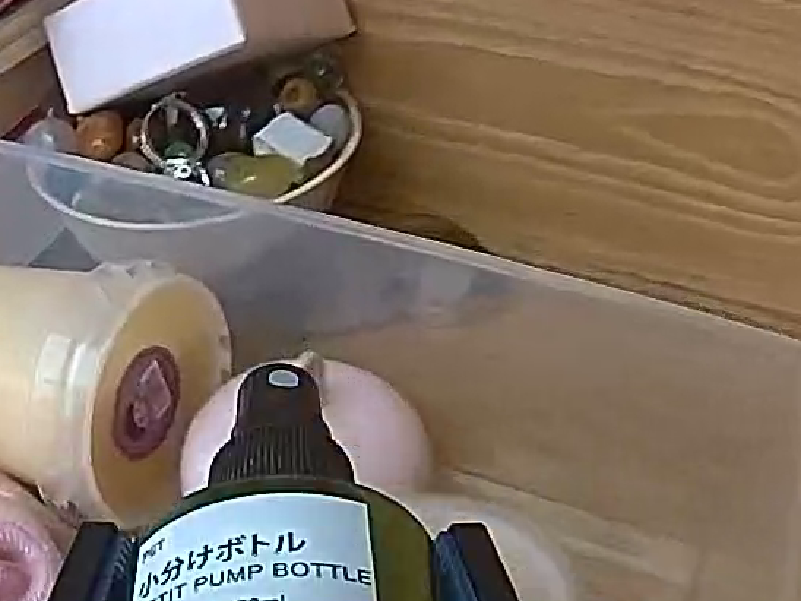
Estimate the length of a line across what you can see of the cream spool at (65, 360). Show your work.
Physical size ≈ 5.6 cm
Opposite edges: (14, 478), (108, 265)
Apparent size = √((108 − 14)² + (478 − 265)²) = 233 px
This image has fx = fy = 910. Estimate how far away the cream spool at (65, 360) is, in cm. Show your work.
Distance from the camera = focal length × physical size ÷ apparent size = 910 × 5.6 ÷ 233 = 21.9 cm
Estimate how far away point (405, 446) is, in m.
0.208
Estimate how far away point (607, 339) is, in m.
0.196
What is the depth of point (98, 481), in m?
0.203
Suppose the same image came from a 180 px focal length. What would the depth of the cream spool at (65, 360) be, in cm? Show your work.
Distance from the camera = focal length × physical size ÷ apparent size = 180 × 5.6 ÷ 233 = 4.3 cm
